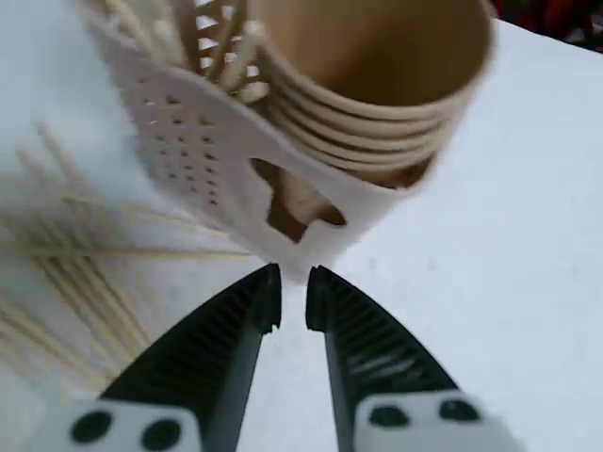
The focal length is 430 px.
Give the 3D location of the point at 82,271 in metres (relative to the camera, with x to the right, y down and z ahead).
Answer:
(-0.136, 0.033, 0.274)

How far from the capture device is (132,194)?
0.299 metres

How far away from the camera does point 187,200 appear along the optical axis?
11.26 inches

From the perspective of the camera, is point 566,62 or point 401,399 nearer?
point 401,399

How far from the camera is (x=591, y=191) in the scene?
359 millimetres

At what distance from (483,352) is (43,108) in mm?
367

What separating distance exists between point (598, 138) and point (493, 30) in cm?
31.6

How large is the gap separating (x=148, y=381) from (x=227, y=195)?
6.24 inches

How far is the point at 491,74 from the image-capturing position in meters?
0.388

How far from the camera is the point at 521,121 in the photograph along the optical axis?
37.4cm

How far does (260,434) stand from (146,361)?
0.632 feet

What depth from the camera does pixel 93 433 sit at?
71 mm

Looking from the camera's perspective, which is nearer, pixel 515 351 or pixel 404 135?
pixel 404 135

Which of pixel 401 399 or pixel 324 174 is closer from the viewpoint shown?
pixel 401 399

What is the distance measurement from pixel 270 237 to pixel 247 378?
149 mm

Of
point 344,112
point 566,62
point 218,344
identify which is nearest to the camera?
point 218,344

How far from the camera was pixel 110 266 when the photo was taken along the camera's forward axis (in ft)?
0.912

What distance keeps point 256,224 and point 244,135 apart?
90 mm

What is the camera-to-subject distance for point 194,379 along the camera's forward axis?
0.088 metres

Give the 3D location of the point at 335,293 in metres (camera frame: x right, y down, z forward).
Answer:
(0.011, 0.021, 0.122)

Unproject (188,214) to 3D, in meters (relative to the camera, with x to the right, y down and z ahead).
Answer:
(-0.074, -0.004, 0.296)

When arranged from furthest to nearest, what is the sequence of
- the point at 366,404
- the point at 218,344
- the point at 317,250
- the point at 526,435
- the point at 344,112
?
the point at 526,435 > the point at 317,250 > the point at 344,112 > the point at 218,344 > the point at 366,404

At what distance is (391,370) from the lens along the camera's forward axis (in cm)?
9.1
